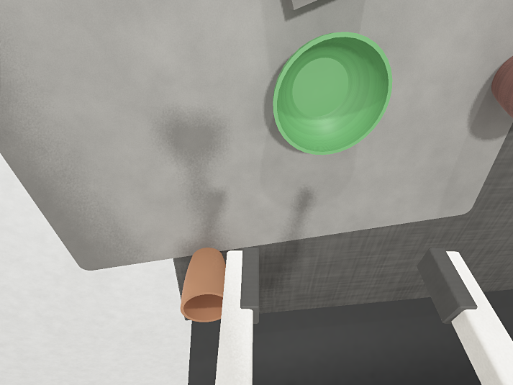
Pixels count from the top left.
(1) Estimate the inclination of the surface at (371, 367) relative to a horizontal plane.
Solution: approximately 90 deg
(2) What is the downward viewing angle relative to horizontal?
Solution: approximately 53 deg
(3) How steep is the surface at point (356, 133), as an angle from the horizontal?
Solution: approximately 77 deg
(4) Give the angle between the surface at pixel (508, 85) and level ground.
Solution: approximately 75 deg
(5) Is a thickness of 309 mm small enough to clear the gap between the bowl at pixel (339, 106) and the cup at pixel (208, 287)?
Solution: no
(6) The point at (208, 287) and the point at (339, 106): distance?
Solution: approximately 217 mm
